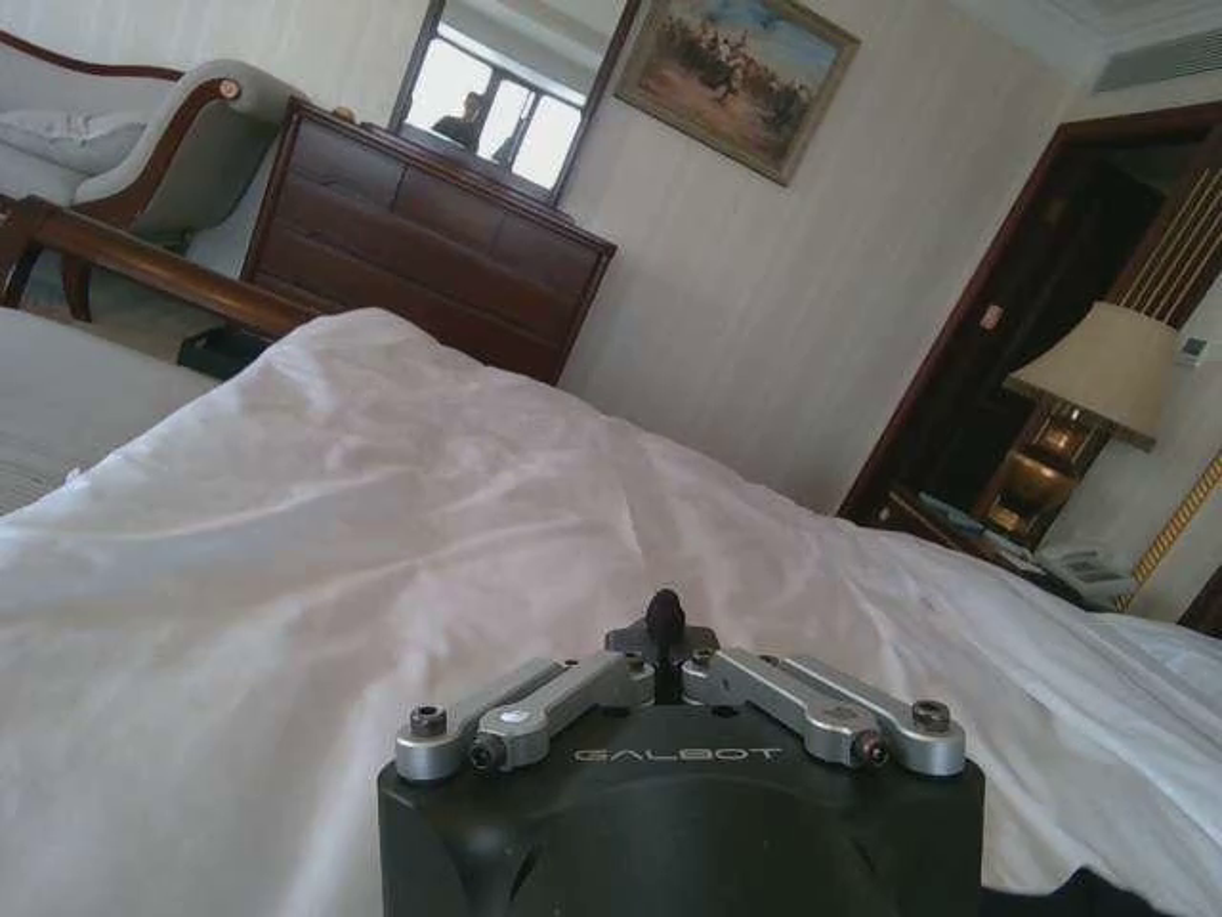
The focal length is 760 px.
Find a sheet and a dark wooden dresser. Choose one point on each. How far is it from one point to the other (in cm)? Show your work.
Sheet: at (384, 520), depth ≈ 62.3 cm
Dark wooden dresser: at (371, 220), depth ≈ 253.5 cm
Offset across the image ≈ 108.0 cm
Depth offset = 253.5 - 62.3 = 191.2 cm
Distance = √(offset across the image² + depth offset²) = √(108.0² + 191.2²) = 219.6 cm
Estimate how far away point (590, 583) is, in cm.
64.6
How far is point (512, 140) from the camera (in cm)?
293.2
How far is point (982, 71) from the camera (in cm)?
306.5
